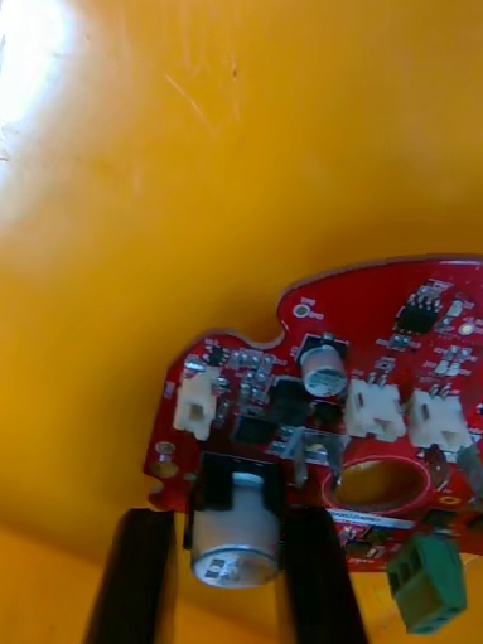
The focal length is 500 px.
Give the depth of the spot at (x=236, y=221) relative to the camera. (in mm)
80 mm
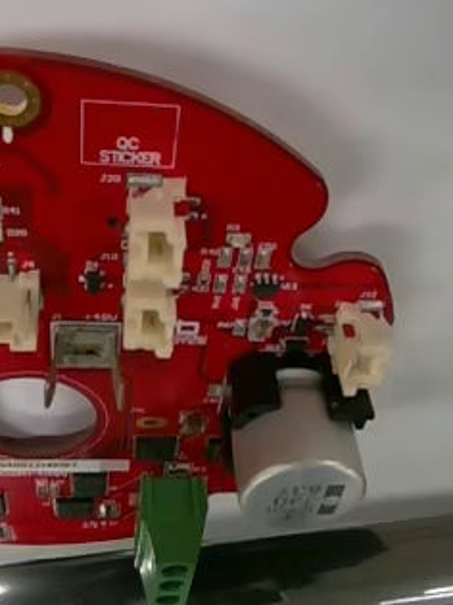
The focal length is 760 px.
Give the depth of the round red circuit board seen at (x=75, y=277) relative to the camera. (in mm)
85 mm
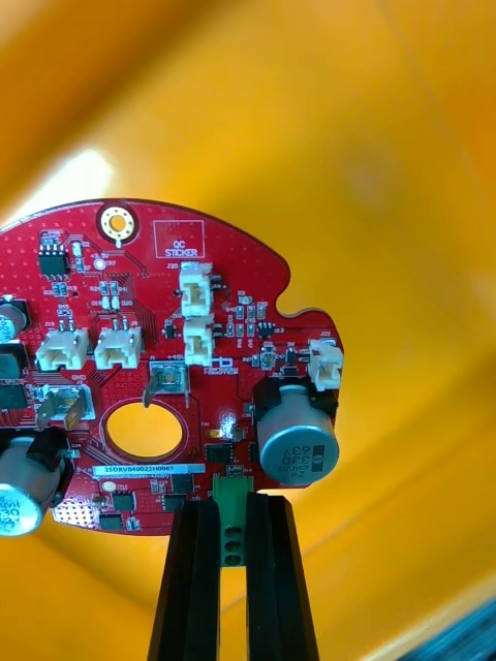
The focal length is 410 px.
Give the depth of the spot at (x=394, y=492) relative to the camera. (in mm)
247 mm
